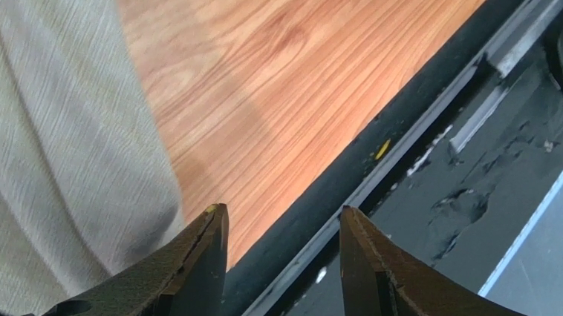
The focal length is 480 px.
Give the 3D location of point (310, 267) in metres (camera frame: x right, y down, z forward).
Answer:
(0.014, 0.052, 0.231)

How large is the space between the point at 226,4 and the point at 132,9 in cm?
3.4

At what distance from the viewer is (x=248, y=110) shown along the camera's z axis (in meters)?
0.186

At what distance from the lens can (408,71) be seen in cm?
23.5

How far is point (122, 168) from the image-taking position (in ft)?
0.490

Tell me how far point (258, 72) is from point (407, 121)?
0.106 meters

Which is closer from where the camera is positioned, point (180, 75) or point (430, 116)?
point (180, 75)

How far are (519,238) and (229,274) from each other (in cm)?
22.2

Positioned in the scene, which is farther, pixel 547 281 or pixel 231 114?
pixel 547 281

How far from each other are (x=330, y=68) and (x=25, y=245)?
5.21 inches

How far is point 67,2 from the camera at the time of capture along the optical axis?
0.455ft

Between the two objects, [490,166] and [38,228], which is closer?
[38,228]

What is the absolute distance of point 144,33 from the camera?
6.18 inches

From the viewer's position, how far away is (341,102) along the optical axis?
8.41 inches

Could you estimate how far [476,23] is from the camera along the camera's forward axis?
0.270 meters

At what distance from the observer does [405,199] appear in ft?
0.827

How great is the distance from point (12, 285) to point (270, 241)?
10.4 cm

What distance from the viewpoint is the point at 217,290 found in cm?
11.9

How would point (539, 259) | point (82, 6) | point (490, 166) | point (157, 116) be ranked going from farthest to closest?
point (539, 259) > point (490, 166) > point (157, 116) > point (82, 6)

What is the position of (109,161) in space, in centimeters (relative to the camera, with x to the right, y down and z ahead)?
(-5.3, 0.1, 14.8)

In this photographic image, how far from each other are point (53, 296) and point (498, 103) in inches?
9.90

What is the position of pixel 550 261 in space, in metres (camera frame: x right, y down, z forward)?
(0.207, 0.080, 0.368)

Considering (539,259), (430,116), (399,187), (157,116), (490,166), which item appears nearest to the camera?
(157,116)
